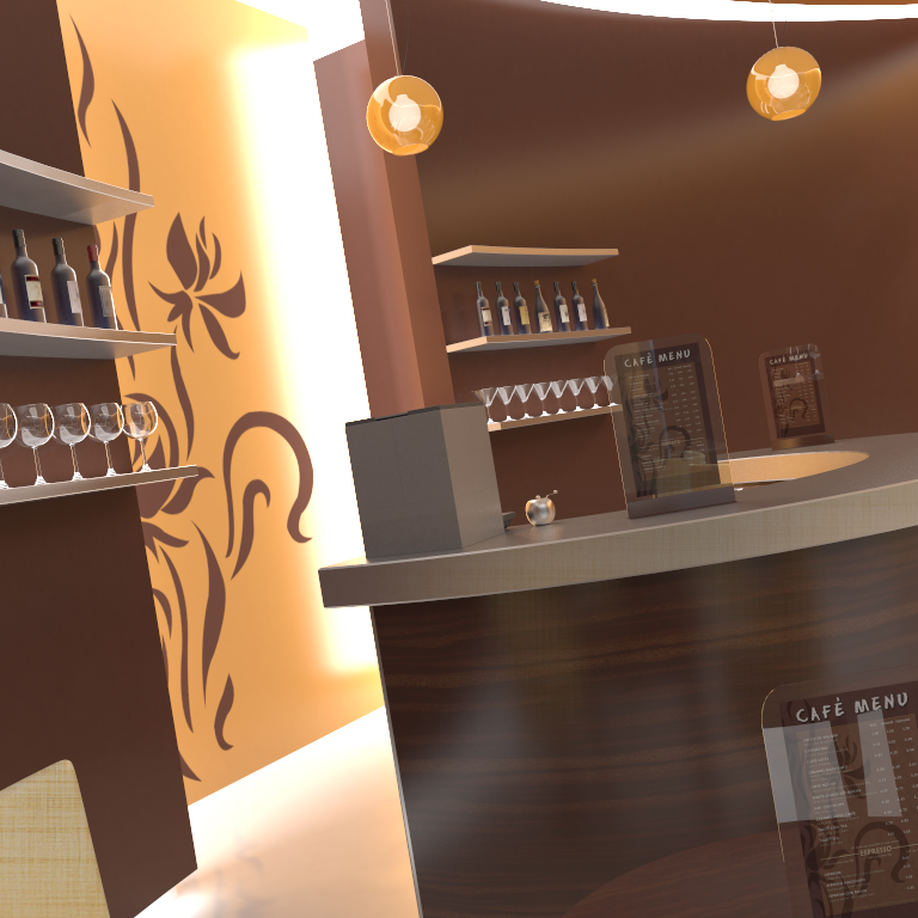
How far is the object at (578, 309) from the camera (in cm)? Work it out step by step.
Edges: (575, 281), (582, 330)
Real size ≈ 28.0 cm
Apparent size = √((582 - 575)² + (330 - 281)²) = 49 px
Focal length ≈ 1060 px
Distance from the camera = focal length · real size / apparent size = 1060 · 28.0 / 49 = 605.7 cm
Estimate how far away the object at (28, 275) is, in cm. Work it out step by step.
Edges: (19, 228), (31, 320)
Real size ≈ 25.9 cm
Apparent size = √((31 - 19)² + (320 - 228)²) = 93 px
Distance from the camera = focal length · real size / apparent size = 1060 · 25.9 / 93 = 295.2 cm
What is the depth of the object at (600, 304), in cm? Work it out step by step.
Edges: (595, 278), (599, 329)
Real size ≈ 29.1 cm
Apparent size = √((599 - 595)² + (329 - 278)²) = 51 px
Distance from the camera = focal length · real size / apparent size = 1060 · 29.1 / 51 = 604.8 cm
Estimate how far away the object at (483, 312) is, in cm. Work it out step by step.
Edges: (479, 281), (488, 336)
Real size ≈ 28.4 cm
Apparent size = √((488 - 479)² + (336 - 281)²) = 56 px
Distance from the camera = focal length · real size / apparent size = 1060 · 28.4 / 56 = 537.6 cm
